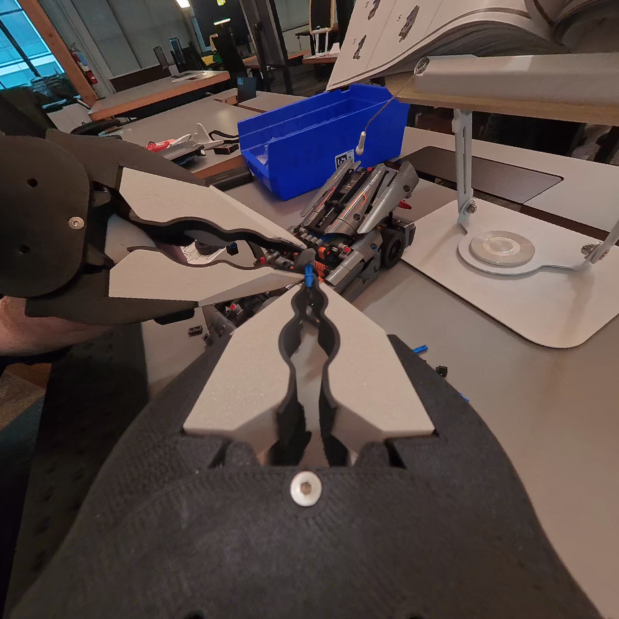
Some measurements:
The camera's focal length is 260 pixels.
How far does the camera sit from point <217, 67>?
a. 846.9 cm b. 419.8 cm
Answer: b
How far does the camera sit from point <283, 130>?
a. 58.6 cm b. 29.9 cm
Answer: a
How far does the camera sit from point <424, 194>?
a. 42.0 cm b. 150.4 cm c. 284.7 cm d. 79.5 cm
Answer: a
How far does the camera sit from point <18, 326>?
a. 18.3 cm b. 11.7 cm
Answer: a
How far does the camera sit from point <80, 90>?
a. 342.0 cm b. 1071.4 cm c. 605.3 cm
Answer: a
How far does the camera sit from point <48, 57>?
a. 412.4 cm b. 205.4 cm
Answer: a
